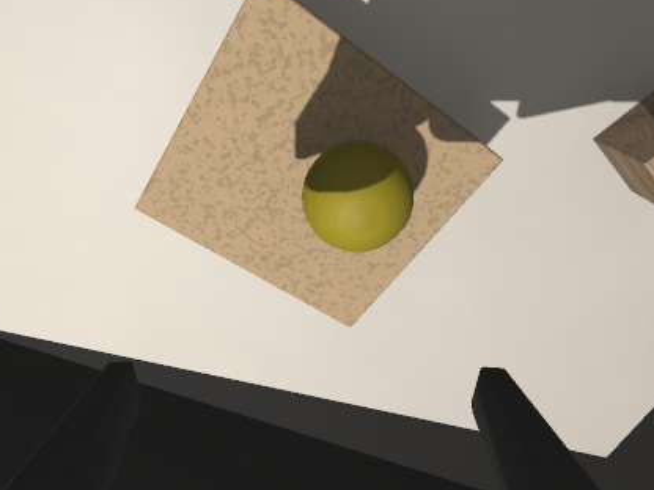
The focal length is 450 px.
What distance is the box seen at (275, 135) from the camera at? about 18.5 centimeters
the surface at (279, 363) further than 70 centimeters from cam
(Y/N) N
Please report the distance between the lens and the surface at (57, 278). about 25.8 centimeters
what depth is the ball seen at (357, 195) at about 15.5 centimeters
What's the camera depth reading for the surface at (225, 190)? about 19.5 centimeters
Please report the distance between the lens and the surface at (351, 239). about 16.3 centimeters
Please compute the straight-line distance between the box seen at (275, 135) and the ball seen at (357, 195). about 5.2 centimeters
